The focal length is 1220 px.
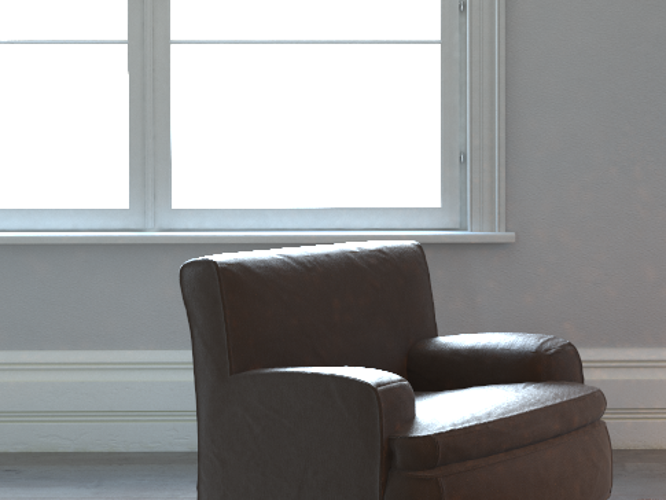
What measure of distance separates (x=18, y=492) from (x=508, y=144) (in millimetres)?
1980

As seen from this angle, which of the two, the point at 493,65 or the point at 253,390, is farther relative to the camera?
the point at 493,65

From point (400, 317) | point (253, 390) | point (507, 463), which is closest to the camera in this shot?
point (507, 463)

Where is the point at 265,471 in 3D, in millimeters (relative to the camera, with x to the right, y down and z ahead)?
(-162, 546, 3093)

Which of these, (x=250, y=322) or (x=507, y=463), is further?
(x=250, y=322)

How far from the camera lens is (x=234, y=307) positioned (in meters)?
3.20

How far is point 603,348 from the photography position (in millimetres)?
4327

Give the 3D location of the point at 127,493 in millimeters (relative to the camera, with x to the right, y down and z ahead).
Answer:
(-633, 755, 3953)

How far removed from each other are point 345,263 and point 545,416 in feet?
2.62

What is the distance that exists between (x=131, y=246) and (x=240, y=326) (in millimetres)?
1370

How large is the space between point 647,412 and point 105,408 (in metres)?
1.93

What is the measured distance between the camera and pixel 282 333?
328 cm

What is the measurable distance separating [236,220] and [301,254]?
1.10 metres

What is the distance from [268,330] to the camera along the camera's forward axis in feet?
10.6

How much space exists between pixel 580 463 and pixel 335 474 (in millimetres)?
617

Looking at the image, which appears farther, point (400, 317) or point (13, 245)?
point (13, 245)

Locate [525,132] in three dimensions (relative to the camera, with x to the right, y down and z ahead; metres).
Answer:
(0.68, -0.42, 4.29)

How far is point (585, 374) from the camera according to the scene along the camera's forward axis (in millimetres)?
4318

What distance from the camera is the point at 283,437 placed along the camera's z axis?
9.96 feet

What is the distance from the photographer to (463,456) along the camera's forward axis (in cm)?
280

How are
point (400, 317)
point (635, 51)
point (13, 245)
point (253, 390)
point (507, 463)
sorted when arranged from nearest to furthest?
point (507, 463) → point (253, 390) → point (400, 317) → point (635, 51) → point (13, 245)

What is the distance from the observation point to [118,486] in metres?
4.03

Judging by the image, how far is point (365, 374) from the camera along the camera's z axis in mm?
2886
